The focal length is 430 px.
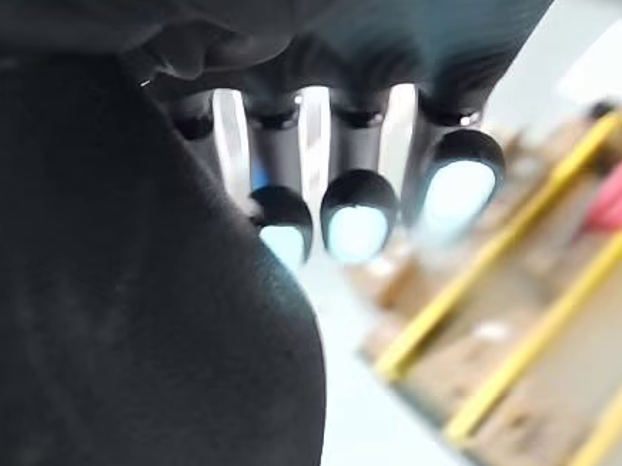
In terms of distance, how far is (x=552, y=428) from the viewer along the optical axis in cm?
97.5

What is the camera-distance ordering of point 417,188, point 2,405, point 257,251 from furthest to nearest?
point 417,188 → point 257,251 → point 2,405

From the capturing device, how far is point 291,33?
0.236 ft

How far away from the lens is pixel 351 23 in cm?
7.4

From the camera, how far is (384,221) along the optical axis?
0.12 m

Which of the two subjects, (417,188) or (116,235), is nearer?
(116,235)

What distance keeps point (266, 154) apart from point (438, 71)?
0.05 m

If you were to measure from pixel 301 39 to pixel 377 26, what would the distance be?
1.3 centimetres

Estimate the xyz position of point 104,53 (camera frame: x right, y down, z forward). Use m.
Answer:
(-0.025, -0.022, 0.052)

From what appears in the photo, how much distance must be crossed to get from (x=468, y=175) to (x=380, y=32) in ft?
0.15

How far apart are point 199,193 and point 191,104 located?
58 millimetres

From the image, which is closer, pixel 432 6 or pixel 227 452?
pixel 227 452

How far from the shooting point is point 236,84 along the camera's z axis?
10.2 centimetres

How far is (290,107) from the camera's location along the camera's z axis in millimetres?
118

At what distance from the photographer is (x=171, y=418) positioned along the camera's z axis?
0.147 ft

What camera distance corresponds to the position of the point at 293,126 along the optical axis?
12.4cm

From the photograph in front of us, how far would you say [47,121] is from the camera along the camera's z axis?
1.65 inches

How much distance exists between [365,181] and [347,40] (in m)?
0.04

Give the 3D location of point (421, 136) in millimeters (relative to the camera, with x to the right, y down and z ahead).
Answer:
(28, -25, 113)

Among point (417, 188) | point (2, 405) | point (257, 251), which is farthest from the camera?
point (417, 188)

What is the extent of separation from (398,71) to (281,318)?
0.192 ft

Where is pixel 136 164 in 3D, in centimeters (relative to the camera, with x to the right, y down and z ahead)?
(-2.0, -0.8, 4.9)
